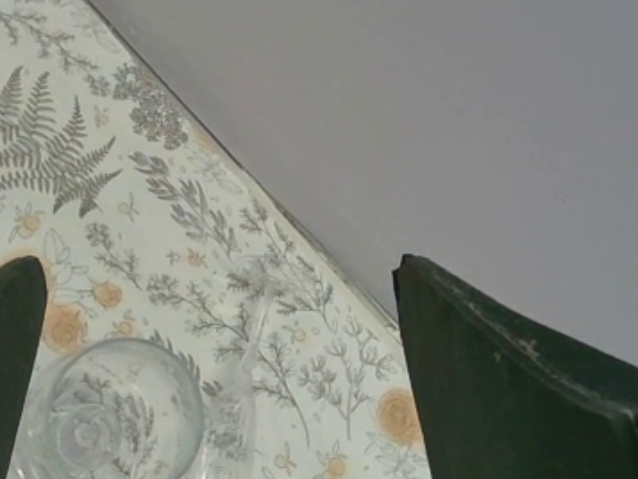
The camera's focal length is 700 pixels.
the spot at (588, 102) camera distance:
14.2 in
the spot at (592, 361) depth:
3.8 in
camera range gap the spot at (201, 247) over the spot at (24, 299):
15.3 in
